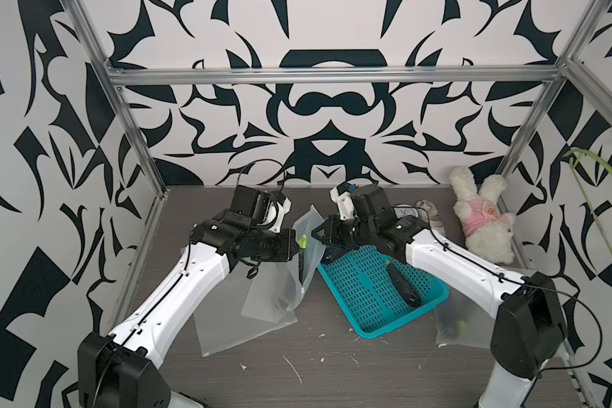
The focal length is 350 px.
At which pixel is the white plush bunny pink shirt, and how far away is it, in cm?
(486, 226), 100.9 cm
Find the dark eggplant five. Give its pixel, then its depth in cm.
(409, 292), 93.1 cm
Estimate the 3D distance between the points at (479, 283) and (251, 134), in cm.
81.3
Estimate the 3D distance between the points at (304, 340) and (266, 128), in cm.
62.4
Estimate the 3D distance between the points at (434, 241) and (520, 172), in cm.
74.7
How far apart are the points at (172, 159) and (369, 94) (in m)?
0.66
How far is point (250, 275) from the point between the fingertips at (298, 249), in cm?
15.7
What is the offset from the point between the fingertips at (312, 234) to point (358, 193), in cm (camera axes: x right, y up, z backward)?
8.8, 8.3, 17.2
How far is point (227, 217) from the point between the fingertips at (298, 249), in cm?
22.8
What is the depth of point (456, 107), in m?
1.04
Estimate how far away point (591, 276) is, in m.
0.85
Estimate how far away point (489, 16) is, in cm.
84.7
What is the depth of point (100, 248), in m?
0.94
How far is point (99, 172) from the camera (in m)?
0.93
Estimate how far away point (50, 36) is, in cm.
77.1
